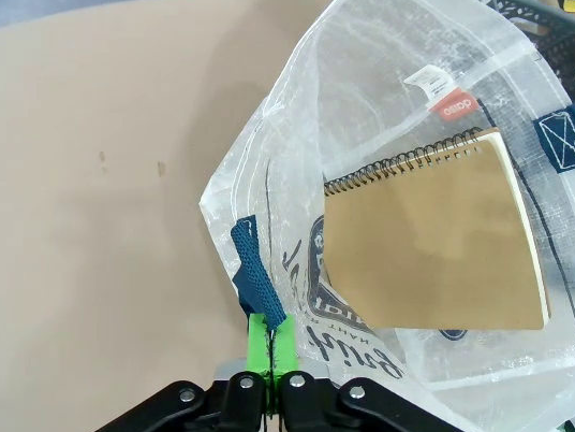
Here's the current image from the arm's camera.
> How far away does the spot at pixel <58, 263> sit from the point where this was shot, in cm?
32.3 centimeters
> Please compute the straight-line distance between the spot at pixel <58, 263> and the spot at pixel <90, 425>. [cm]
16.6 centimeters
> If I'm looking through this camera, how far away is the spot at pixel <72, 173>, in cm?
33.1 centimeters
